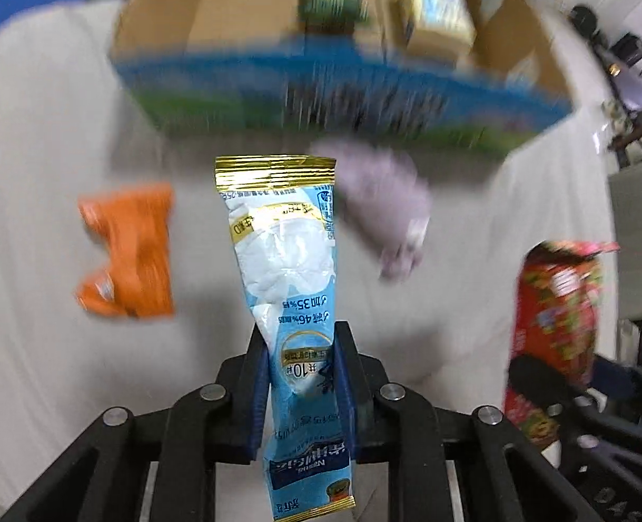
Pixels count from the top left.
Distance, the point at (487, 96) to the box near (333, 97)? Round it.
approx. 0.11 m
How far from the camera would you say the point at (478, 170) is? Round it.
approx. 0.28 m
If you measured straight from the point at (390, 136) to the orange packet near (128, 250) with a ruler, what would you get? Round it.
approx. 0.23 m
